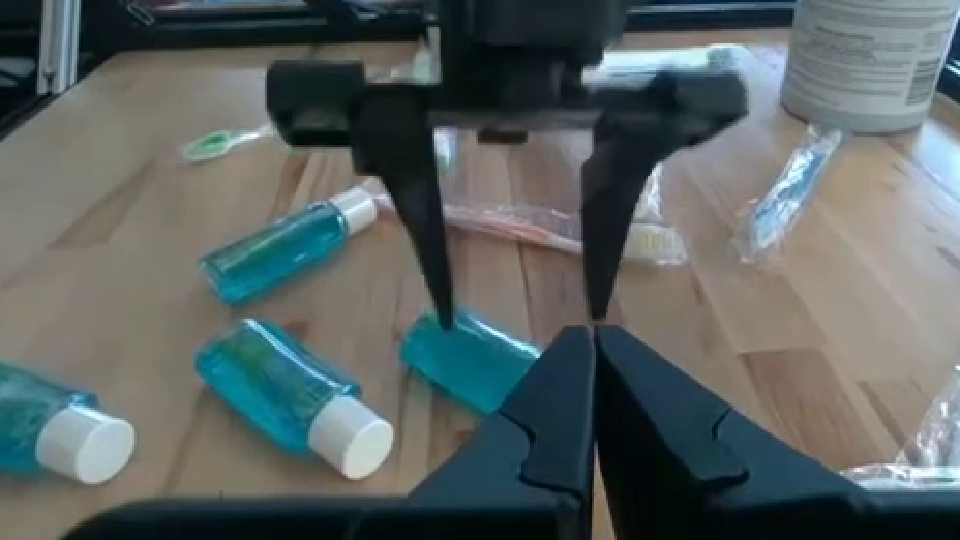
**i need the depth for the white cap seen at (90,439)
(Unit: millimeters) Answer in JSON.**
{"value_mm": 233}

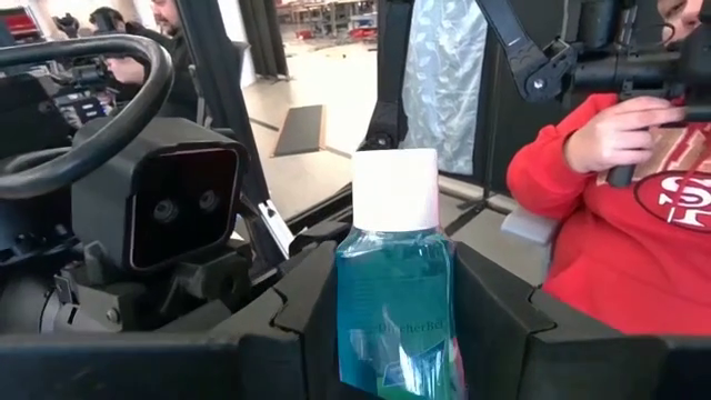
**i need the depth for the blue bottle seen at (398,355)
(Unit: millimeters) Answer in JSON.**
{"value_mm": 86}

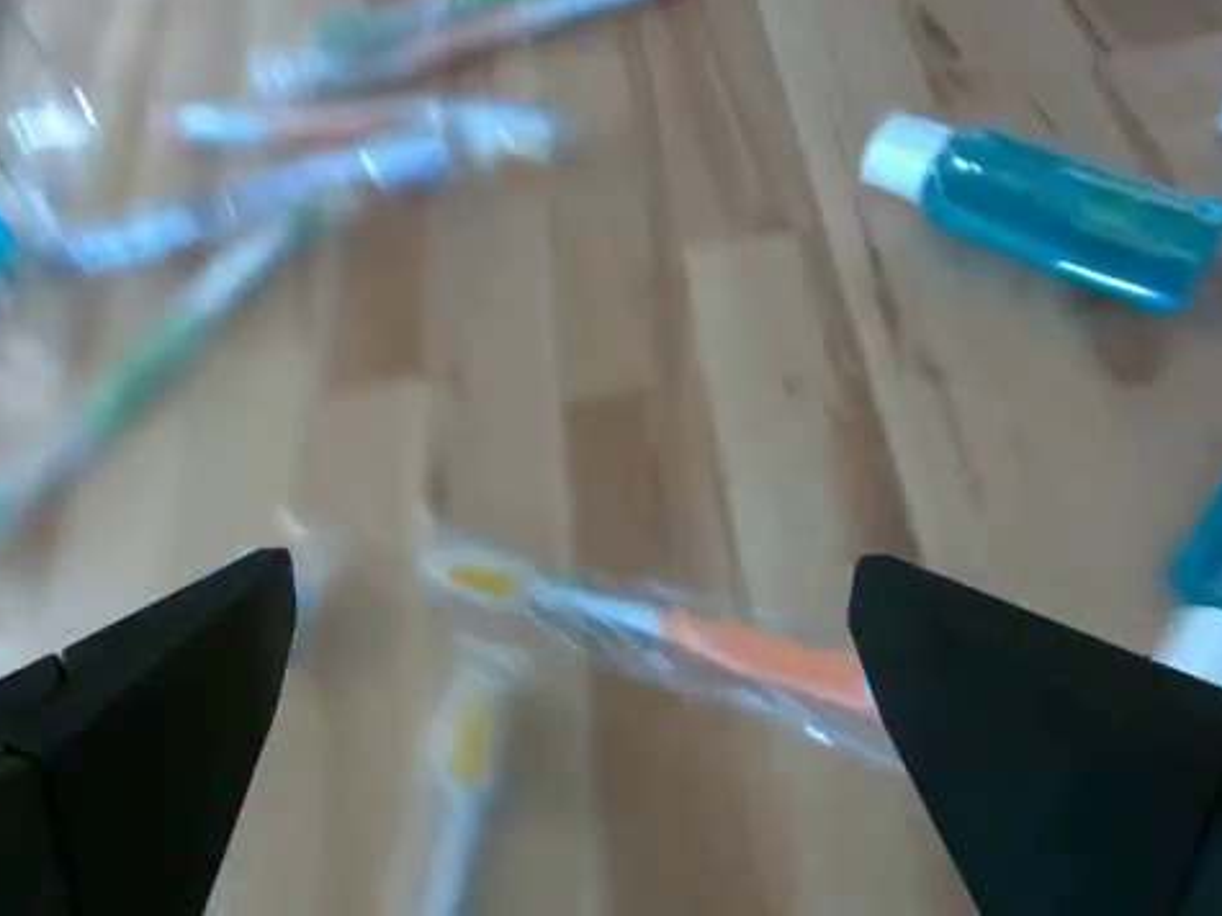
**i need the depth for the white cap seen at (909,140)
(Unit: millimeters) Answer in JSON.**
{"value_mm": 242}

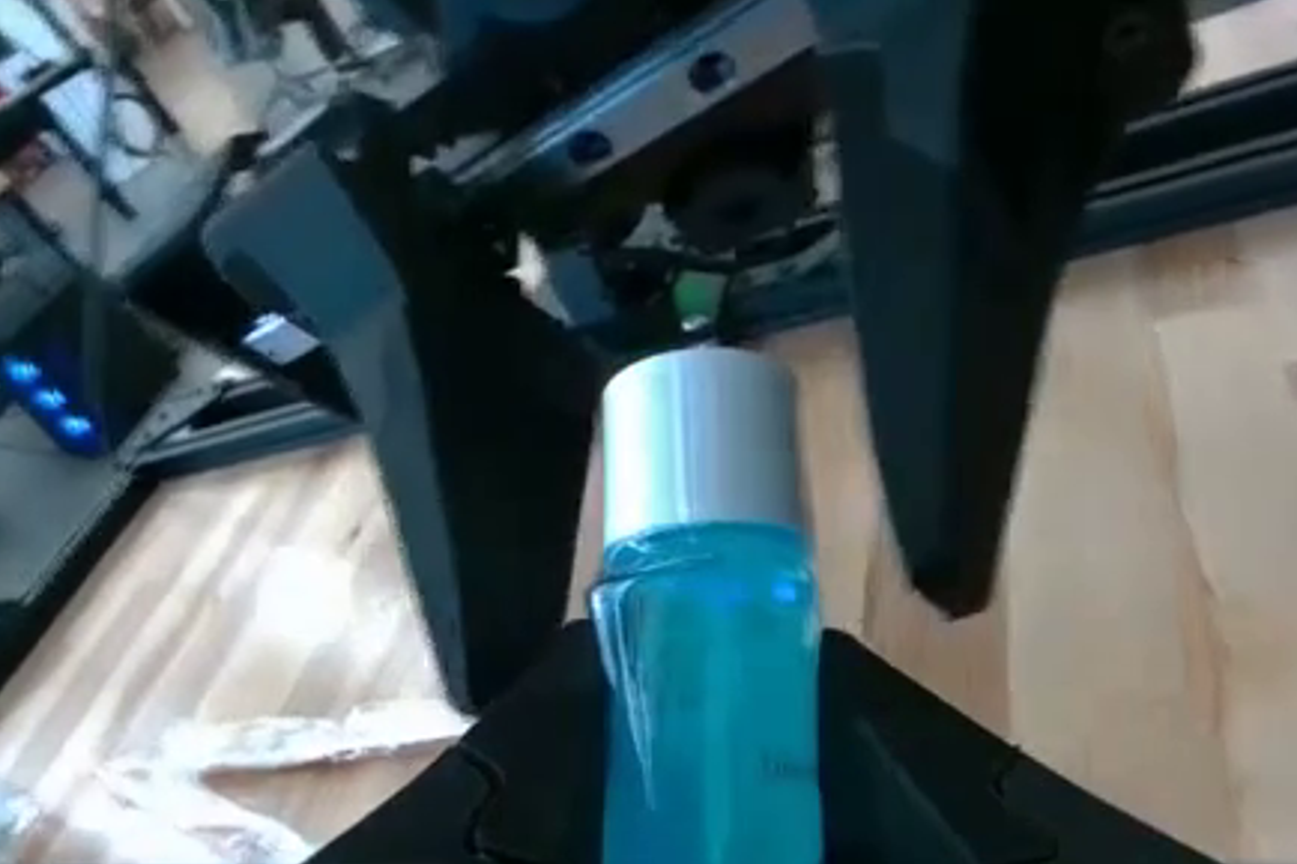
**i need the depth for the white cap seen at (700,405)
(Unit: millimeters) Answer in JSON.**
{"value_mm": 101}

